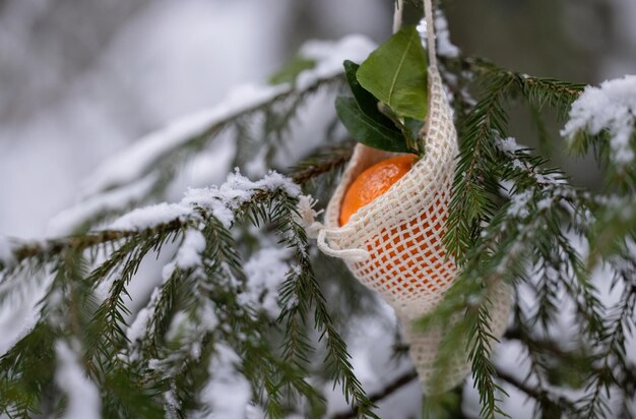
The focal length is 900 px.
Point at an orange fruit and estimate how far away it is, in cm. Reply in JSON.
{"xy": [405, 241], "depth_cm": 44.5}
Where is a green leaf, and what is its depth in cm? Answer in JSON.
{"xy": [398, 73], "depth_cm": 45.6}
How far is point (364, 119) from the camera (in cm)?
47.0
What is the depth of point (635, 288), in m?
0.465
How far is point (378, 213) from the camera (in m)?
0.434
